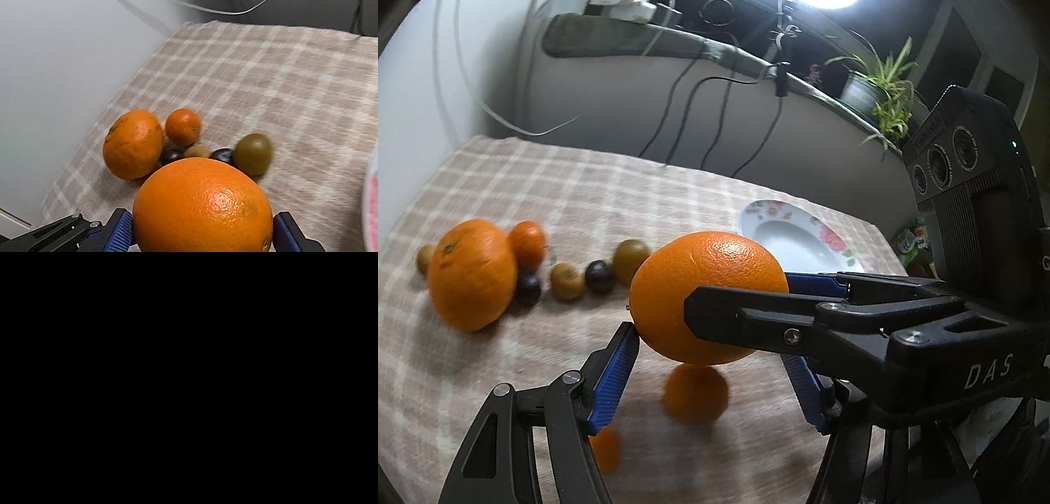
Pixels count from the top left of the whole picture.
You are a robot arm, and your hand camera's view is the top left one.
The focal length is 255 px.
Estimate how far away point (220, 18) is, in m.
0.513
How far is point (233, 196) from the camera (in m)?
0.102
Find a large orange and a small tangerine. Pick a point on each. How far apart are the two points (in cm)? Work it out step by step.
Large orange: at (202, 219), depth ≈ 9.6 cm
Small tangerine: at (184, 126), depth ≈ 24.8 cm
Gap across the image ≈ 5.2 cm
Depth gap = 24.8 - 9.6 = 15.2 cm
Total distance = √(gap across the image² + depth gap²) = √(5.2² + 15.2²) = 16.1 cm
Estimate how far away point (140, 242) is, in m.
0.111
